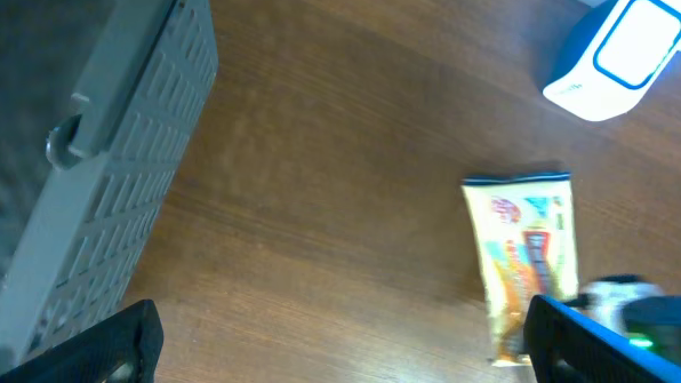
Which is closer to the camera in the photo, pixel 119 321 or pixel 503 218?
pixel 119 321

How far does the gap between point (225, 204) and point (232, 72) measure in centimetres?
14.7

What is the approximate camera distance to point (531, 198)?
44.0cm

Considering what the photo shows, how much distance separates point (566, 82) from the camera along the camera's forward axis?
42.5 cm

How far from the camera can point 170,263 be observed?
0.410m

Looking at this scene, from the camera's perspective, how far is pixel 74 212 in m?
0.173

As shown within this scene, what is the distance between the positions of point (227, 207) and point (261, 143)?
0.265 feet

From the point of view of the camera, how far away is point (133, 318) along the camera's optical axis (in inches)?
3.43

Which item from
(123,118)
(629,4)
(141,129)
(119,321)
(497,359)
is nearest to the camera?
(119,321)

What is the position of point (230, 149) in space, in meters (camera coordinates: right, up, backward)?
(-0.123, 0.047, -0.416)

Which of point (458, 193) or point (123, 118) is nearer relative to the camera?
point (123, 118)

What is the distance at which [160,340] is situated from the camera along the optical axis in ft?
0.331

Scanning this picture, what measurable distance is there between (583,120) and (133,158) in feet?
1.678

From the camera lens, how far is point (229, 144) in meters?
0.416

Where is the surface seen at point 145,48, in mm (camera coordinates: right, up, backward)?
(-75, 55, -142)

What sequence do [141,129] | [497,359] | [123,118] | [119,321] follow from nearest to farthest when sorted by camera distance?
1. [119,321]
2. [123,118]
3. [141,129]
4. [497,359]

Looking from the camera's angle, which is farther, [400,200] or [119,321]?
[400,200]

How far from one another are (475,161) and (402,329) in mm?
223

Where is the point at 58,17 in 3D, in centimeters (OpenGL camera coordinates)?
(-27.7, 17.1, -36.4)

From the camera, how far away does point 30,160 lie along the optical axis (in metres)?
0.363

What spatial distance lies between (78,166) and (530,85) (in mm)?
482

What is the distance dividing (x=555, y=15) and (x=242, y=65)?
0.398m

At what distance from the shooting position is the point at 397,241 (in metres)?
0.443
